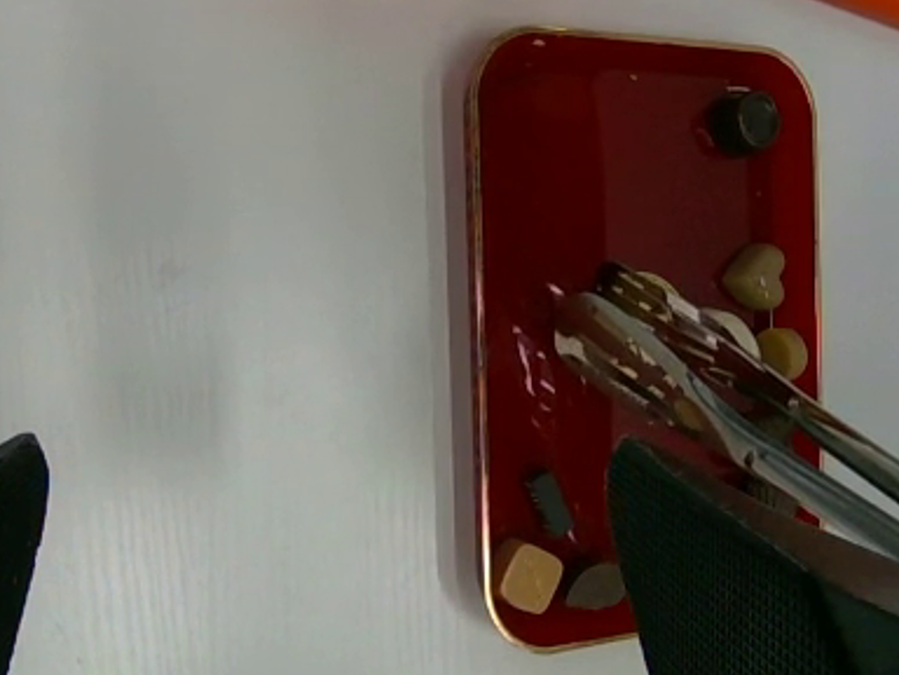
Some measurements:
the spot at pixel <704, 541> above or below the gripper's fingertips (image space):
Below.
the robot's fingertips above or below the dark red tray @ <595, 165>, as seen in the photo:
Below.
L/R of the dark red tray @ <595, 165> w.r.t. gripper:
Right.
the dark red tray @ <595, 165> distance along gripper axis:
0.217 metres.
